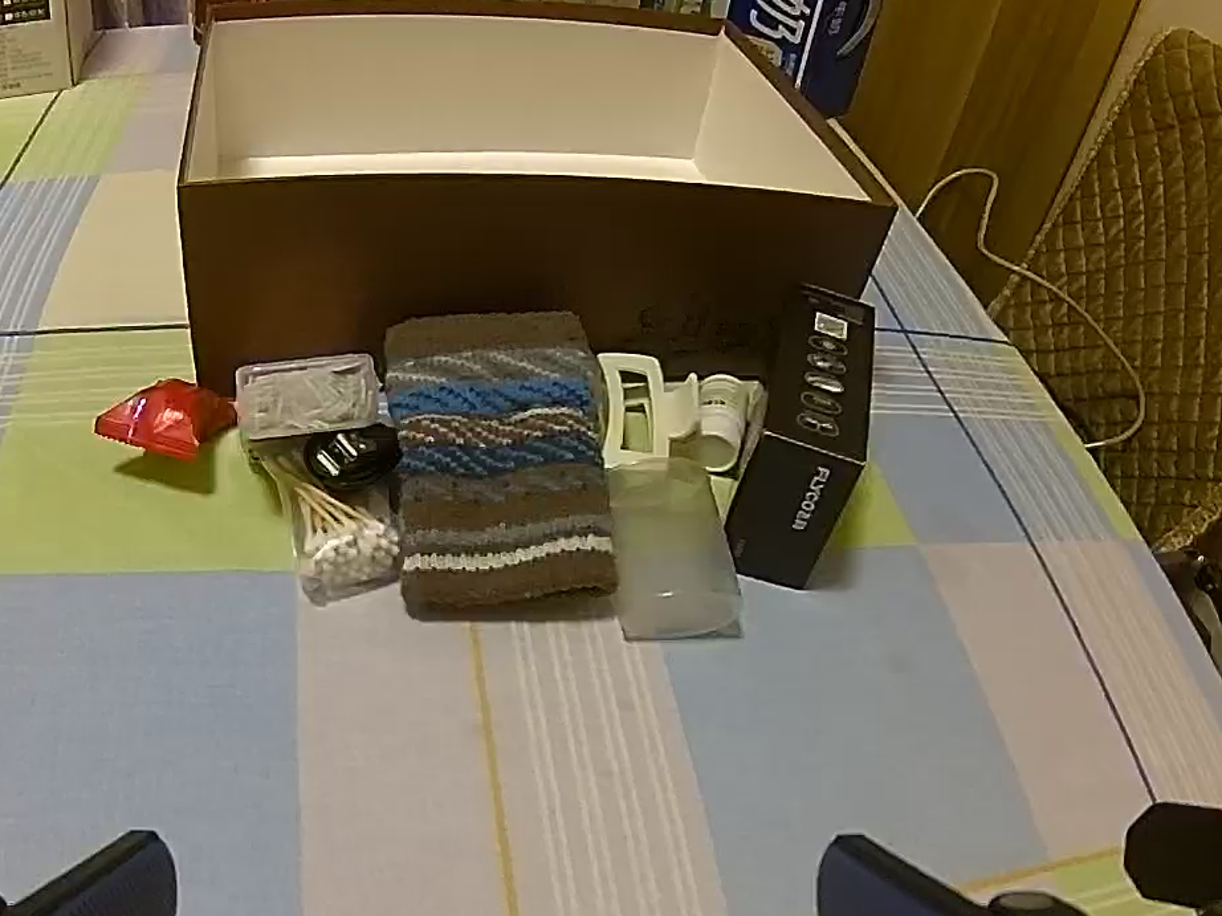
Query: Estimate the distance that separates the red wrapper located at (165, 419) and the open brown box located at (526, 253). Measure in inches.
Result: Just about 6.9 in.
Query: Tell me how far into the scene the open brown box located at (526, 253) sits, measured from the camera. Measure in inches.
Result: The camera is 16.7 in from the open brown box located at (526, 253).
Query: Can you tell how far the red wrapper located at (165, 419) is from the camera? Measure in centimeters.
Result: 40.4 cm.
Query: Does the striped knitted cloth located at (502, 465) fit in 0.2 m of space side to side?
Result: Yes.
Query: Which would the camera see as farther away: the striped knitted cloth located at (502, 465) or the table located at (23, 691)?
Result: The striped knitted cloth sits farther back.
